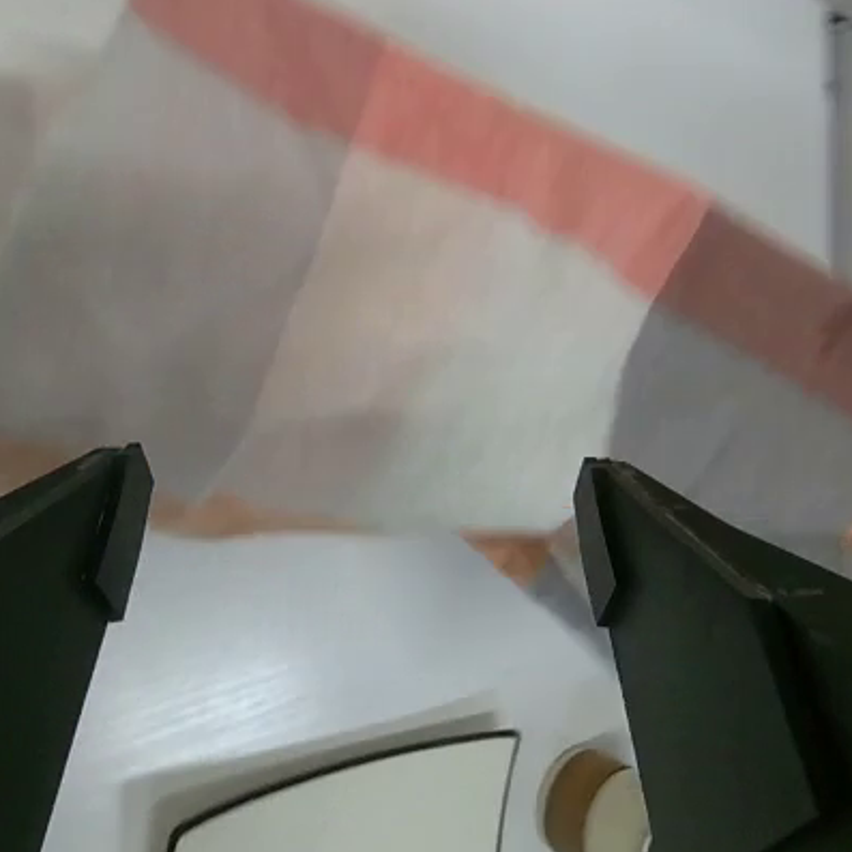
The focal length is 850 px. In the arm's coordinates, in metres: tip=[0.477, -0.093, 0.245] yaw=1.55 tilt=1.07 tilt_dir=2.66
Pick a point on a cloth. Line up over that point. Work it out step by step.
Cloth: at (258, 322)
Where the gripper would land: (164, 449)
Error right in the image ≈ 0.020 m
Error up in the image ≈ 0.032 m
Image right, in the arm's axes = (cos(yaw), sin(yaw)) = (cos(1.55), sin(1.55)) = (0.021, 1.000)
Image up, in the arm's axes = (-sin(yaw), cos(yaw)) = (-1.000, 0.021)
Move = error right × image right + error up × image up = 0.020 × (0.021, 1.000) + 0.032 × (-1.000, 0.021) = (-0.032, 0.021) m
Goal = tip + move = (0.477, -0.093) + (-0.032, 0.021) = (0.445, -0.072) m
Distance to move = √((-0.032)² + 0.021²) = 0.038 m
Lined up to begin with (within 0.02 m)? 0.038 ≥ 0.02, so no
